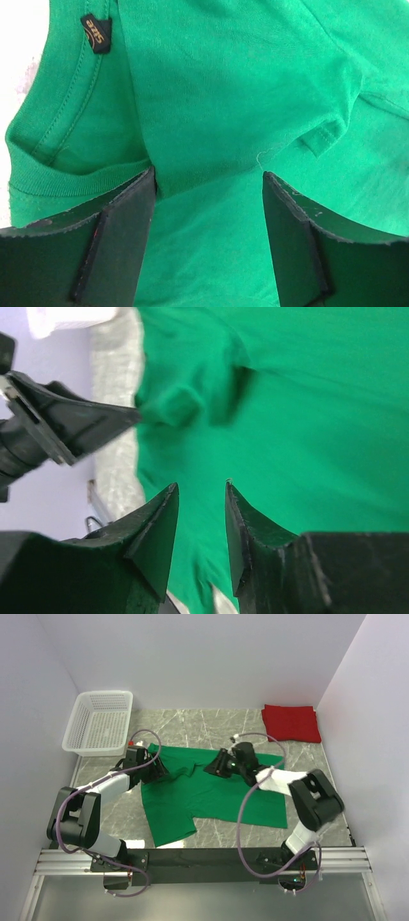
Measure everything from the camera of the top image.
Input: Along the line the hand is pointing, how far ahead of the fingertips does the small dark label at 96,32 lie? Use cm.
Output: 4.4
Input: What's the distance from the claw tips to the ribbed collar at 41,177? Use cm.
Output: 8.4
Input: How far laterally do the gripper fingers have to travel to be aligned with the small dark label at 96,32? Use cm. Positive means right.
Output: -5.6
